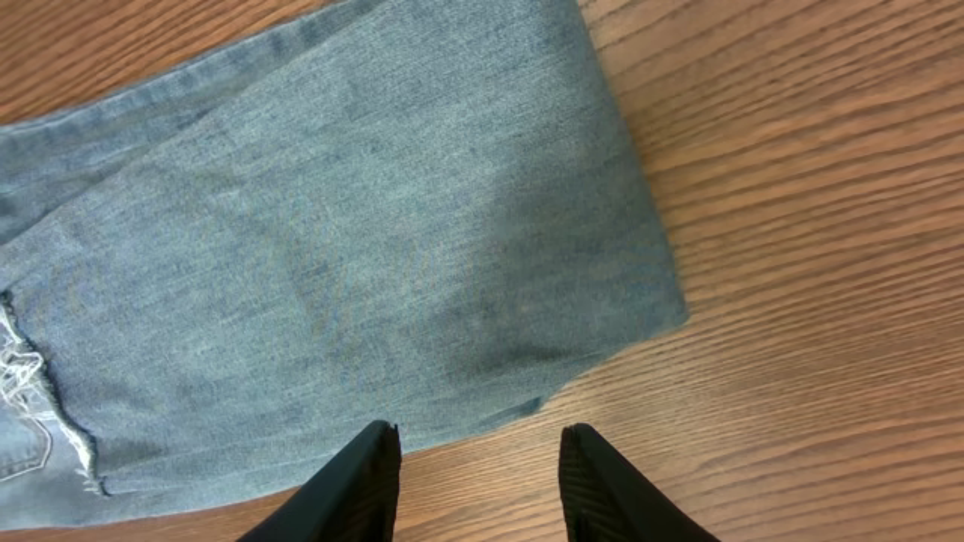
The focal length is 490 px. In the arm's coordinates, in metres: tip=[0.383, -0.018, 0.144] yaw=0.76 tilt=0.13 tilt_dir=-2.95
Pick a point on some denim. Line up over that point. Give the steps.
Denim: pixel (333, 238)
Going straight down, the gripper lands at: (514, 232)
Offset right in the image ≈ -0.093 m
Offset up in the image ≈ -0.007 m
Image right, in the arm's axes = (cos(yaw), sin(yaw)) = (cos(0.76), sin(0.76)) = (0.725, 0.689)
Image up, in the arm's axes = (-sin(yaw), cos(yaw)) = (-0.689, 0.725)
Move = offset right × image right + offset up × image up = -0.093 × (0.725, 0.689) + (-0.007) × (-0.689, 0.725) = (-0.063, -0.069) m
Goal = tip + move = (0.383, -0.018) + (-0.063, -0.069) = (0.320, -0.087) m
Length of the move = √((-0.063)² + (-0.069)²) = 0.093 m
Lined up before the move (within 0.02 m)? 0.093 ≥ 0.02, so no
